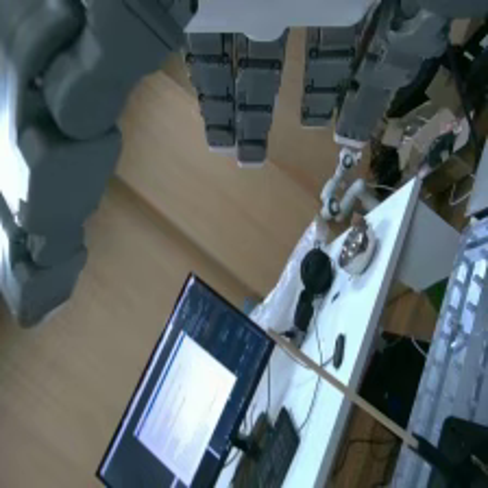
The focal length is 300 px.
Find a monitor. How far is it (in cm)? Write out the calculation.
Pixel: (181, 419)
Edge pixels: (143, 377), (240, 422)
Size in pixels = √((240 - 143)² + (422 - 377)²) = 107 px
True size ≈ 32.0 cm
Depth = focal length · true size / size in pixels = 300 · 32.0 / 107 = 89.7 cm
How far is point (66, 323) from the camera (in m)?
2.504
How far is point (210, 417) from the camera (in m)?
0.904
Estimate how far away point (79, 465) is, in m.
2.331
